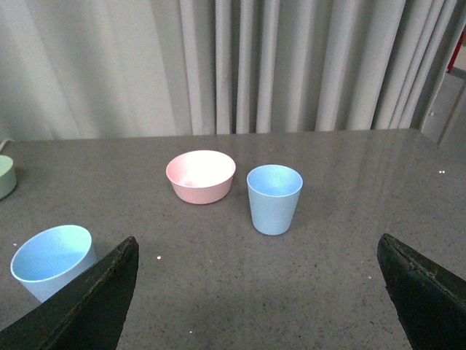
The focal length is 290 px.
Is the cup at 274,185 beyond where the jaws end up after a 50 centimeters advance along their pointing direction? No.
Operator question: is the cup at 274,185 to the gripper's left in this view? No.
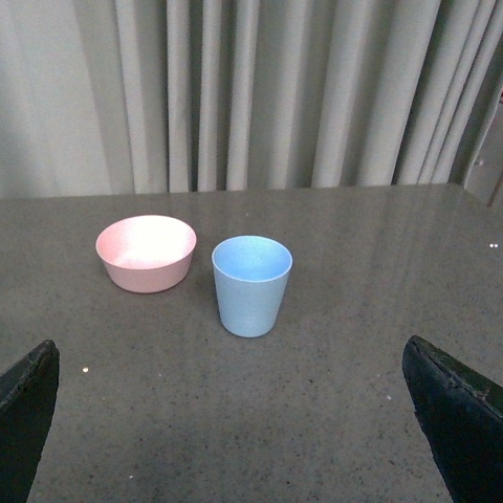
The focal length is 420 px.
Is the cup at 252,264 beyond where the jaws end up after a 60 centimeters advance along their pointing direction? No.
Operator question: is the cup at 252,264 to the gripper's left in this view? No.
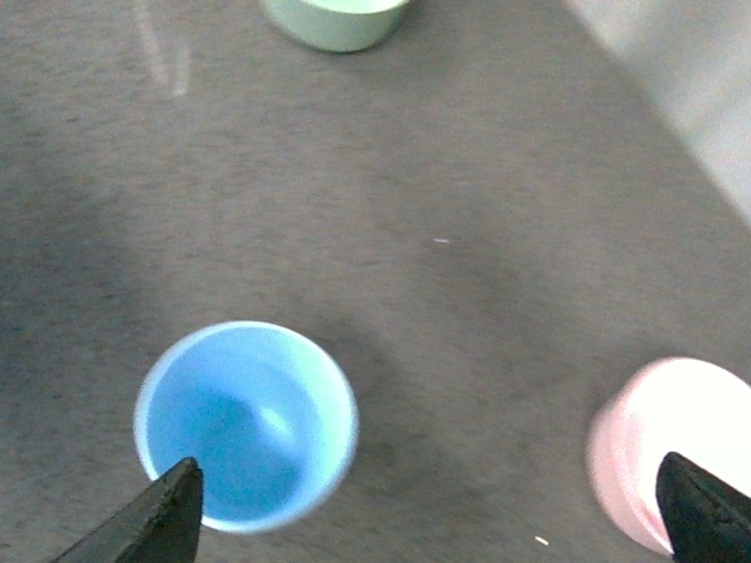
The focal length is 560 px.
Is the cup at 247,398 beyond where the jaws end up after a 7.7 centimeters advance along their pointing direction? Yes.
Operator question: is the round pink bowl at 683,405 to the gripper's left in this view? No.
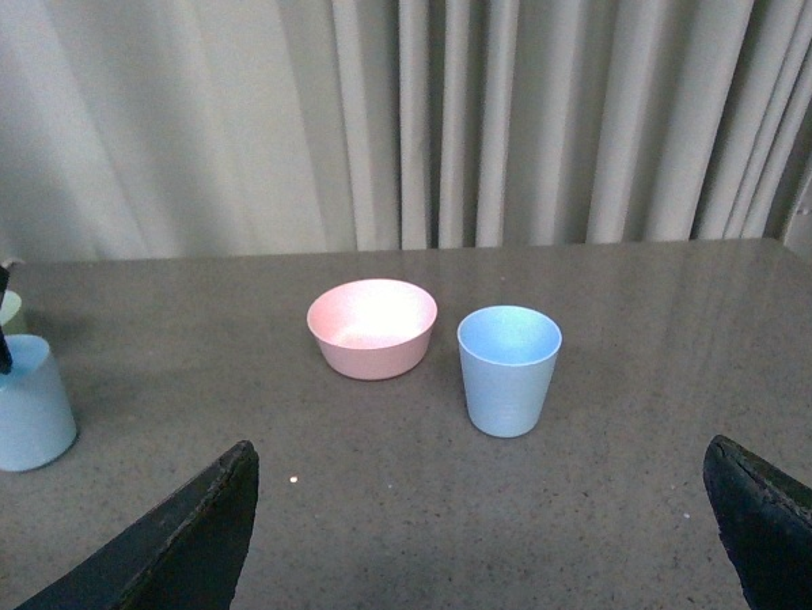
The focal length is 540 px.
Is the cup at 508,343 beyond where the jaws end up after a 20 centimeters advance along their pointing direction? Yes.
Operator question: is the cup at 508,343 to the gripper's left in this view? No.
